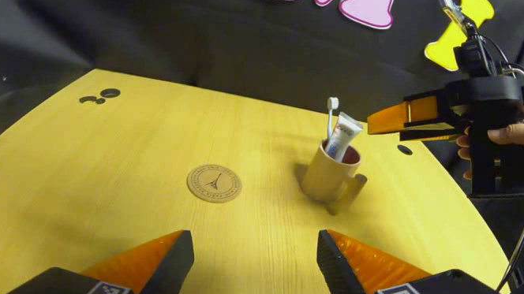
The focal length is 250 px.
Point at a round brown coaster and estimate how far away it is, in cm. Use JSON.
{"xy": [214, 183], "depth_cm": 38.3}
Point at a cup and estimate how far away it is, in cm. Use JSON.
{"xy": [330, 177], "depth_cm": 38.3}
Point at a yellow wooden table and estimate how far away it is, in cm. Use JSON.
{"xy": [86, 189], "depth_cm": 29.0}
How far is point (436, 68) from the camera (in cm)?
60.6
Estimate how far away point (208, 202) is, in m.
0.35
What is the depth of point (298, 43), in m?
0.58
